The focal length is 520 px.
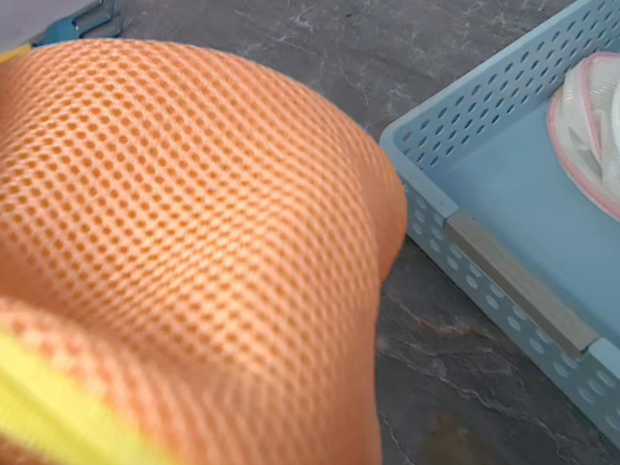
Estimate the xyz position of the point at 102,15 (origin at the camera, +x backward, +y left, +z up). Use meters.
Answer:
(-0.538, 0.236, 0.231)

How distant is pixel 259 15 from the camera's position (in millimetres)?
529

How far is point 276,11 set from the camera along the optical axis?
1.745 ft

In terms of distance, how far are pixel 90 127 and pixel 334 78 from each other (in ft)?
1.332

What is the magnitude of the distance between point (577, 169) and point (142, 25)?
41.6 centimetres

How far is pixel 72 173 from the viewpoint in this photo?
0.096m

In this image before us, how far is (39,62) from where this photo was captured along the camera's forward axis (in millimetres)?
98

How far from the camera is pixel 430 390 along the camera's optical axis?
35.4 cm

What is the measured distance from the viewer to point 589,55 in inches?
17.16

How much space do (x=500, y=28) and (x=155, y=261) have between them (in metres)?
0.483

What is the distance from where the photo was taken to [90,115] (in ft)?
0.321

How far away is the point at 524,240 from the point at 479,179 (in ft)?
0.165

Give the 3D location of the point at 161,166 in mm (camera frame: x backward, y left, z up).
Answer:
(-102, 30, 13)

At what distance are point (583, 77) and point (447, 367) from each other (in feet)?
0.738

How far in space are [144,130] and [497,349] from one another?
0.311m

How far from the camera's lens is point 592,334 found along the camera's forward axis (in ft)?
0.924

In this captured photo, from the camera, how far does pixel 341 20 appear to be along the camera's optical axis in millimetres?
519

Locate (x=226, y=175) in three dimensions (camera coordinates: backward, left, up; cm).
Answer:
(-10.6, 1.8, 1.1)
